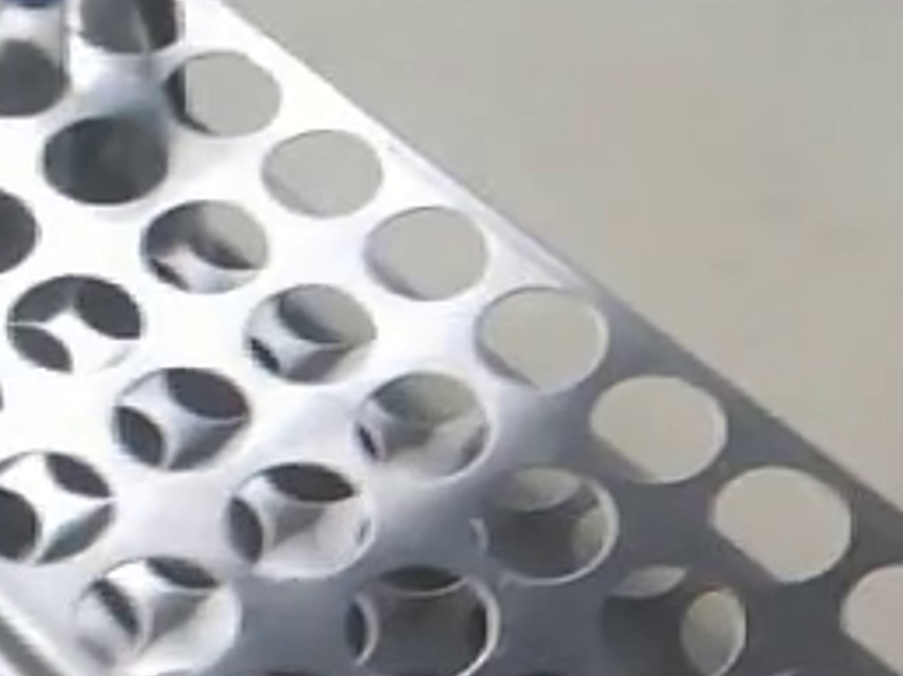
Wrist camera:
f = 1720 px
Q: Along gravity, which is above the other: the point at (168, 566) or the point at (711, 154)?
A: the point at (168, 566)
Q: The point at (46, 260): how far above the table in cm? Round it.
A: 8 centimetres
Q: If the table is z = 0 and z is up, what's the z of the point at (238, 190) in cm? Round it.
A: 8 centimetres
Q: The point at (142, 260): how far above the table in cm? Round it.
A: 8 centimetres
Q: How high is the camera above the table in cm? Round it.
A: 30 centimetres
